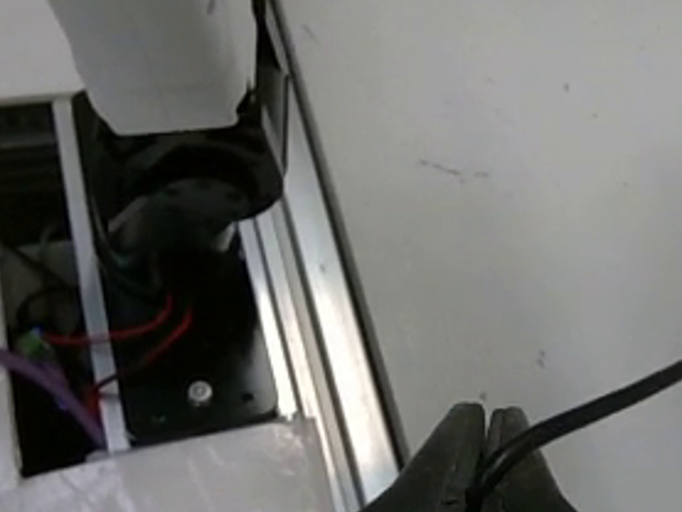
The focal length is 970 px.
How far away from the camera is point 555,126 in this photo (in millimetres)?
581

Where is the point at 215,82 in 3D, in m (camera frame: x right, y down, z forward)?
(-0.043, -0.061, 0.359)

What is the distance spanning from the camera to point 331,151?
554 millimetres

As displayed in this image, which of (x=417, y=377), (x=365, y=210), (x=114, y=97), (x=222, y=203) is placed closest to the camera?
(x=114, y=97)

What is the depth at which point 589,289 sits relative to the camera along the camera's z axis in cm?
52.7

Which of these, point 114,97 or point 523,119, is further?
point 523,119

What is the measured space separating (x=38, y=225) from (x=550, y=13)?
338 millimetres

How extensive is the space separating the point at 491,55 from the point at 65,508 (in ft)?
1.16

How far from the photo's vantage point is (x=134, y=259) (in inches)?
18.74

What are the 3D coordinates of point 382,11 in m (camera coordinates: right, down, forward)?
(0.027, -0.151, 0.610)

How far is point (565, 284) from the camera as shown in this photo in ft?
1.73

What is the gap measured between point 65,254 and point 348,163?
0.15m

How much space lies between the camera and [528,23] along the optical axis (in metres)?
0.62

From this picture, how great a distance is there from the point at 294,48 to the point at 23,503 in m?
0.29

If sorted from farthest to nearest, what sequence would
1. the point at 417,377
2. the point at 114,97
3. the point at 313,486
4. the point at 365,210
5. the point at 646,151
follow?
the point at 646,151
the point at 365,210
the point at 417,377
the point at 313,486
the point at 114,97

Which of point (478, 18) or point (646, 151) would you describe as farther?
point (478, 18)

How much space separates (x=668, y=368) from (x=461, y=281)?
12.2 centimetres

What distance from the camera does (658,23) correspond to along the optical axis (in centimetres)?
63.5

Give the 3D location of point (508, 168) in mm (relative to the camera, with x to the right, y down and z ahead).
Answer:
(98, -51, 562)

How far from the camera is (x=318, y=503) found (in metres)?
0.45

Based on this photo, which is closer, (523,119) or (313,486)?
(313,486)

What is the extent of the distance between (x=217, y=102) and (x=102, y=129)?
0.163ft

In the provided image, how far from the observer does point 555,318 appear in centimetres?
51.6
